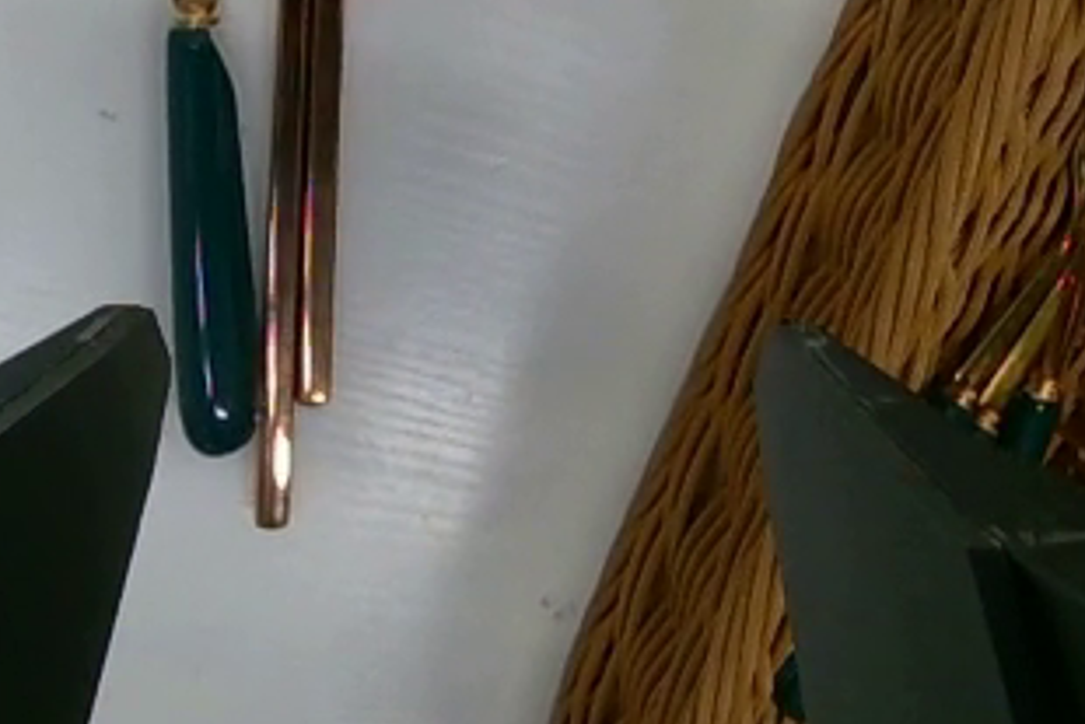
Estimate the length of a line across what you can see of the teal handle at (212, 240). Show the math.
True span ≈ 8.0 cm
Edge pixels: (206, 28), (219, 451)
Span in pixels = √((219 − 206)² + (451 − 28)²) = 423 px
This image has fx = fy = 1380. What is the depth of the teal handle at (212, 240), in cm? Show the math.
Depth = focal length × true span / span in pixels = 1380 × 8.0 / 423 = 26.1 cm
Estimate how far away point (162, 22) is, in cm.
24.0
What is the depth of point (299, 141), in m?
0.251
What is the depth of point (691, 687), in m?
0.257
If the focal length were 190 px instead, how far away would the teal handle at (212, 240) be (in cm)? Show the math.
Depth = focal length × true span / span in pixels = 190 × 8.0 / 423 = 3.6 cm
